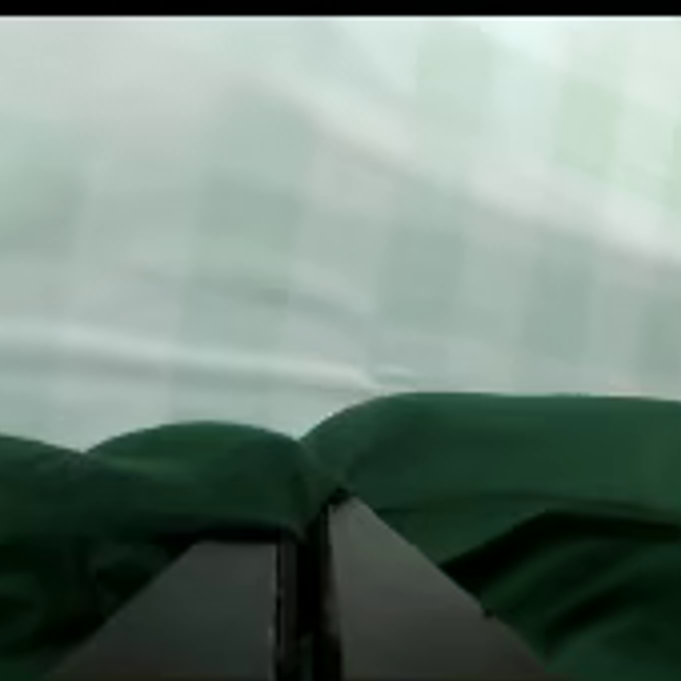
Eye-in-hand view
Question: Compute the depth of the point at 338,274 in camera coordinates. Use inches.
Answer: approximately 13.5in

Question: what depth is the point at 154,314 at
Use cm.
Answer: approximately 30.3cm

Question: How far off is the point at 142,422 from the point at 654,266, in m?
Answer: approximately 0.261m

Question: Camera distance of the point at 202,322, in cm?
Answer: approximately 31.4cm

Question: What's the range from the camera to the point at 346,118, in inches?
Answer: approximately 13.4in

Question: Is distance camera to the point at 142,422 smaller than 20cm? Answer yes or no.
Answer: no

